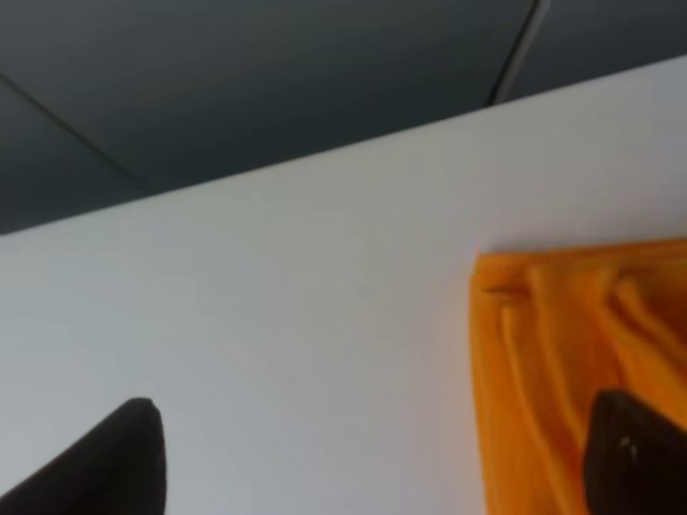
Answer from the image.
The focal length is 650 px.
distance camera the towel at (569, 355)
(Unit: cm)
29.1 cm.
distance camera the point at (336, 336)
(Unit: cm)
33.0 cm.
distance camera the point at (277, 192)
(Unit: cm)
34.1 cm.
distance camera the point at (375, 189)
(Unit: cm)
34.1 cm.
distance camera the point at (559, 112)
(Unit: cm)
34.6 cm.
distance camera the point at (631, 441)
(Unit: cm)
9.1 cm.
